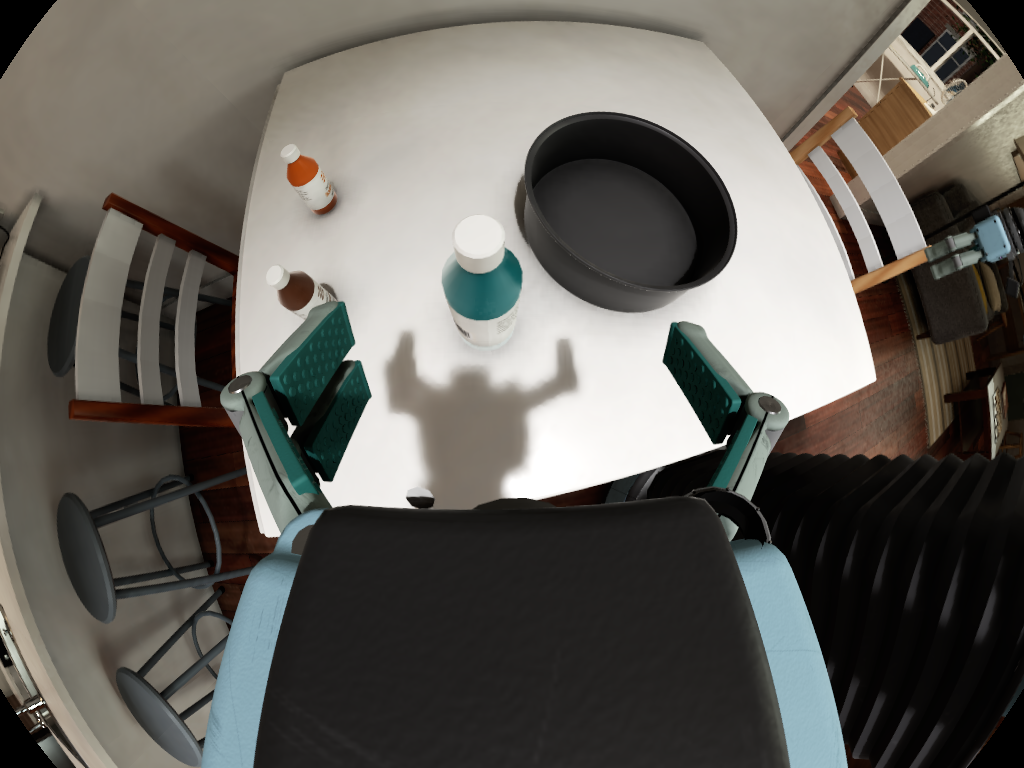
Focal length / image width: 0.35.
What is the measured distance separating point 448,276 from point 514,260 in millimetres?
42

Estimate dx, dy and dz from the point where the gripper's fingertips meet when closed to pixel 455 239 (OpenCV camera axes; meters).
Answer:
(-0.028, -0.057, 0.036)

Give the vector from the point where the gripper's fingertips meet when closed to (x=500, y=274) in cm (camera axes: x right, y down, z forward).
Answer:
(-0.7, -4.8, 6.7)

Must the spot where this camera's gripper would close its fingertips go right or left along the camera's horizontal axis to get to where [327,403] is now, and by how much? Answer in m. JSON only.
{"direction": "left", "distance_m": 0.063}

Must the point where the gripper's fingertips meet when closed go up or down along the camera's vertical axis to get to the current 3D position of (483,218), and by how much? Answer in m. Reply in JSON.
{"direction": "up", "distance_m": 0.070}

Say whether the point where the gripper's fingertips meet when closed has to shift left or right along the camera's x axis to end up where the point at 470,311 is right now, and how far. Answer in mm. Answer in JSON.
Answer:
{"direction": "left", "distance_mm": 25}

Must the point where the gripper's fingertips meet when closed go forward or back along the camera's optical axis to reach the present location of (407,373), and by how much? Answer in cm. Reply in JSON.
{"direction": "forward", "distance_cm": 18.7}

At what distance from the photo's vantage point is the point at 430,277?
1.088 ft

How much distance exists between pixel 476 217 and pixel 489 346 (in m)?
0.142

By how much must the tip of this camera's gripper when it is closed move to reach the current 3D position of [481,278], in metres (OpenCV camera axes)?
(-0.017, -0.044, 0.063)

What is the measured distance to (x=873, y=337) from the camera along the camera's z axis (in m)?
1.209

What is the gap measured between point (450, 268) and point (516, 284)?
1.64 inches

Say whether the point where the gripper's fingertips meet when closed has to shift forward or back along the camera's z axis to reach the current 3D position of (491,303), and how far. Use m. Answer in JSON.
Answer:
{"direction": "forward", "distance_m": 0.079}

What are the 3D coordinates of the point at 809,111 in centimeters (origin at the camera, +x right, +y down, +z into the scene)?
(91.7, -84.0, 59.6)

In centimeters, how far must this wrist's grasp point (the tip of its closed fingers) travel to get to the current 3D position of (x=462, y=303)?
9.2

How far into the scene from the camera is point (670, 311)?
0.338m

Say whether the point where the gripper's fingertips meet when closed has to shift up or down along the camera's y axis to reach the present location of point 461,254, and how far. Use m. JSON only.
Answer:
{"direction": "up", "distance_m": 0.049}

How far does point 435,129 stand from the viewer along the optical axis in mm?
358

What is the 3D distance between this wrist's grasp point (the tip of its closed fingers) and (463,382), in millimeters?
193

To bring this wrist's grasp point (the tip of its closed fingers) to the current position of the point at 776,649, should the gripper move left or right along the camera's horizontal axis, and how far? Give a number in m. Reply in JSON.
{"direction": "right", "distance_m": 0.031}
